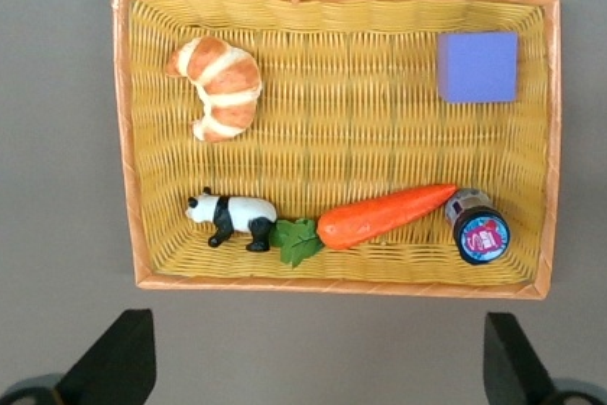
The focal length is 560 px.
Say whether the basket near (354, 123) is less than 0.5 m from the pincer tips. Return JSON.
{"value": true}
